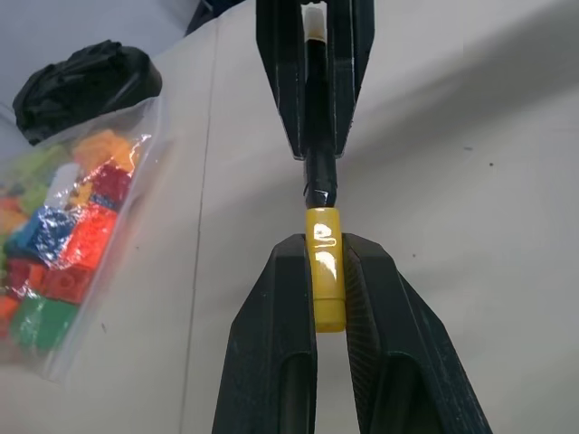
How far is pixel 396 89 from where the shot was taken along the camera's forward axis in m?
0.273

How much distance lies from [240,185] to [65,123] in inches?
11.95

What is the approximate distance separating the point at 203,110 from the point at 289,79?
331 mm

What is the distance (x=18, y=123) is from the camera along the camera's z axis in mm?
497

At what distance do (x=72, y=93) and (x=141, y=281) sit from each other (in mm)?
312

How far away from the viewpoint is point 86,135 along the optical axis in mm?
414

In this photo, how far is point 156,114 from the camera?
411 millimetres

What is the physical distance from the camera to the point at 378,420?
66 mm

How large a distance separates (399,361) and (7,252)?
1.210 feet

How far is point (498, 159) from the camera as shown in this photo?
204mm

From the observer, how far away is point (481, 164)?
0.208m

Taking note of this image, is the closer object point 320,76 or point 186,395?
point 320,76

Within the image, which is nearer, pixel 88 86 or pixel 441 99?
pixel 441 99

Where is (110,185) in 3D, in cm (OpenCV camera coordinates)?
(-18.4, -3.2, 36.3)

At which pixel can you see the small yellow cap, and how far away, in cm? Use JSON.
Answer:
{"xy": [325, 266], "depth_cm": 9.0}

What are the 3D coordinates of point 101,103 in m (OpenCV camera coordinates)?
(-0.246, -0.149, 0.459)

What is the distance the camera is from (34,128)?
48.1 cm
